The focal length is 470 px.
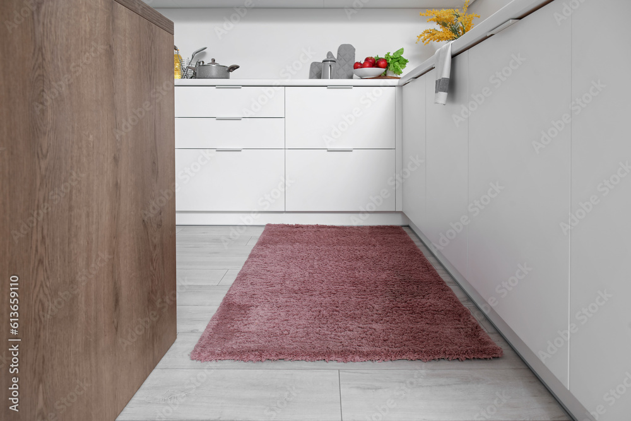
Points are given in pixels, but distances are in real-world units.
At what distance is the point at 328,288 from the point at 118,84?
1.07 meters

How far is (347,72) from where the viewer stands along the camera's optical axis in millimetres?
3482

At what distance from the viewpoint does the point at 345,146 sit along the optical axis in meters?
3.09

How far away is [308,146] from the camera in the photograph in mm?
3096

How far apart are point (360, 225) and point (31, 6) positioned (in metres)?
2.58

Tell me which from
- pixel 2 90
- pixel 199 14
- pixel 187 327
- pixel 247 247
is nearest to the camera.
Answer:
pixel 2 90

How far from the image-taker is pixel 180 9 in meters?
3.68

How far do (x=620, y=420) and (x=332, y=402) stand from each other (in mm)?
520

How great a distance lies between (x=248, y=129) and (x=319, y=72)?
822 millimetres

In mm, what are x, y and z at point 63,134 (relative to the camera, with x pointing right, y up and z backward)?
(-391, 118, -733)

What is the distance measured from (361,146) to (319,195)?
422 millimetres

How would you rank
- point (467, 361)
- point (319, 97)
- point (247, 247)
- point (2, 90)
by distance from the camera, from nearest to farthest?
point (2, 90), point (467, 361), point (247, 247), point (319, 97)

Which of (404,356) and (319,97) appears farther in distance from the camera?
(319,97)

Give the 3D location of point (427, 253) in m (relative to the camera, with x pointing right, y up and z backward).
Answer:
(0.55, -0.21, -2.34)

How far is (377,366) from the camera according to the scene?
116cm

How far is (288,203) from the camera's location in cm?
312

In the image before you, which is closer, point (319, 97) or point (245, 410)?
point (245, 410)

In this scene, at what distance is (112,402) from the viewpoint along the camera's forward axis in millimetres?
911

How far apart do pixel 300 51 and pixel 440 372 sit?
10.1 feet

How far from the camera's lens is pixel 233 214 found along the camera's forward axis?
3.16 metres

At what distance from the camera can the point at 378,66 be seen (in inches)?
128

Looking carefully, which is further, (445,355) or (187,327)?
(187,327)

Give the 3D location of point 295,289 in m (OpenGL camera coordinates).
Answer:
(-0.07, -0.29, -1.73)
